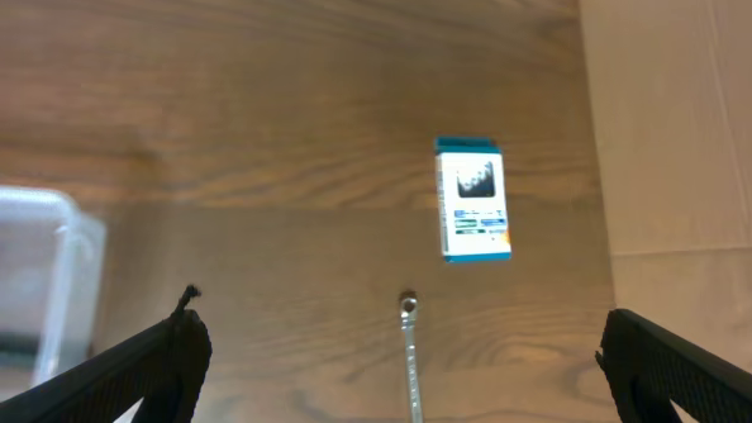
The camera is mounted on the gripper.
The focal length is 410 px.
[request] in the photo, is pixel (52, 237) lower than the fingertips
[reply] No.
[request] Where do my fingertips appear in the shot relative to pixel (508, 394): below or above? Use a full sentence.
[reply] The fingertips appear above pixel (508, 394) in the shot.
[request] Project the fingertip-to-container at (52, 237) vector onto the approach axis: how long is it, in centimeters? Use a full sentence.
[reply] The fingertips would draw level with the container after a forward move of 24.0 cm.
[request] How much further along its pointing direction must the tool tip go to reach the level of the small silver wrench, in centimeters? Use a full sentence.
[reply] Along the gripper's pointing direction, the small silver wrench lies ahead of the fingertips by 28.4 cm.
